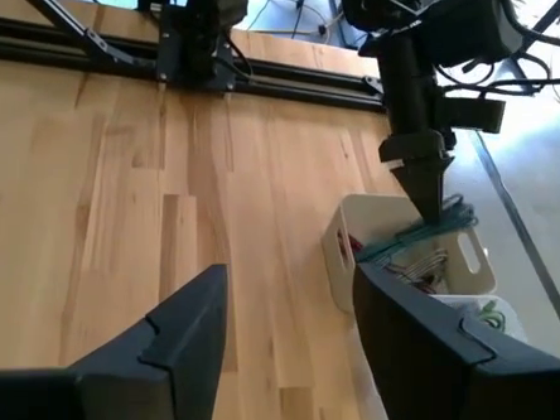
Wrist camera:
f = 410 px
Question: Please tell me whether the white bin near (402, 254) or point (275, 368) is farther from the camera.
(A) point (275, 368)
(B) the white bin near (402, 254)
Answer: B

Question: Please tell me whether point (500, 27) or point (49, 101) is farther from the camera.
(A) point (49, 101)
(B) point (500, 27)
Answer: A

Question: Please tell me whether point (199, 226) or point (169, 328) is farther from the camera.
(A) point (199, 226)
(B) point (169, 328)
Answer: A

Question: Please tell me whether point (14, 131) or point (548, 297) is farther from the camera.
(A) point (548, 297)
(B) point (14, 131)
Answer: A

